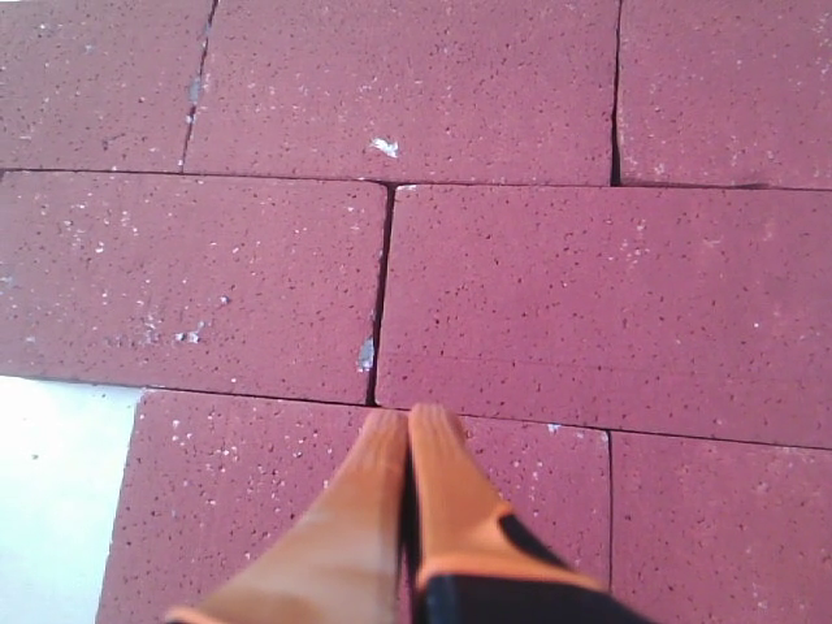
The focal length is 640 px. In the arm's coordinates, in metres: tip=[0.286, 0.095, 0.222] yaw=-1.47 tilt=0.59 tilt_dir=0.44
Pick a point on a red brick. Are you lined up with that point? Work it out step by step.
Red brick: at (619, 308)
Where the gripper would land: (492, 432)
Gap right in the image ~ 0.060 m
Gap up in the image ~ 0.059 m
Image right, in the arm's axes = (cos(yaw), sin(yaw)) = (cos(-1.47), sin(-1.47)) = (0.101, -0.995)
Image up, in the arm's axes = (-sin(yaw), cos(yaw)) = (0.995, 0.101)
Move = gap right * image right + gap up * image up = 0.060 * (0.101, -0.995) + 0.059 * (0.995, 0.101) = (0.065, -0.054) m
Goal = tip + move = (0.286, 0.095) + (0.065, -0.054) = (0.351, 0.041) m
Distance to move = sqrt(0.065**2 + (-0.054)**2) = 0.085 m
Lined up (within 0.02 m)? 0.085 >= 0.02, so no
